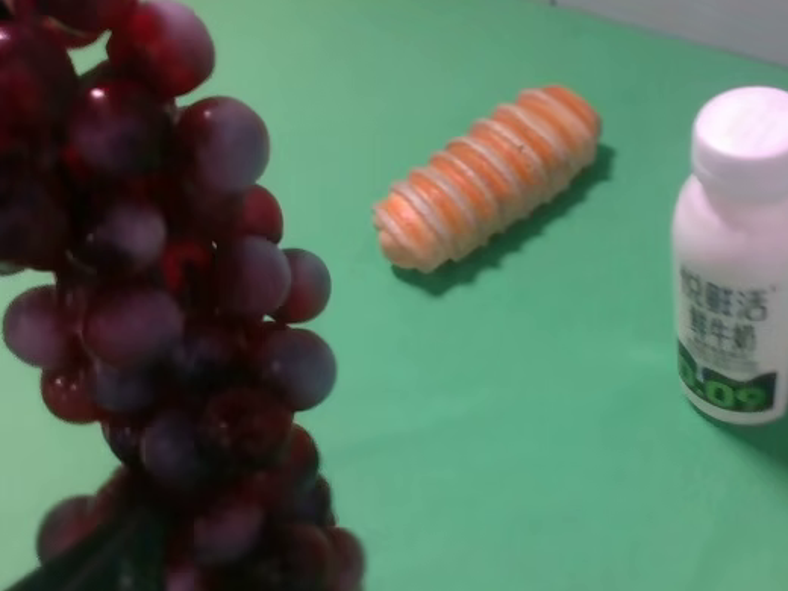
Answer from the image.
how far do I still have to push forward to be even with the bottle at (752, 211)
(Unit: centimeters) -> Around 20.1cm forward.
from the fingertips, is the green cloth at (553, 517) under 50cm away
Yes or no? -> Yes.
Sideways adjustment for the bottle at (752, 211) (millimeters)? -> Close to 88mm to the right.
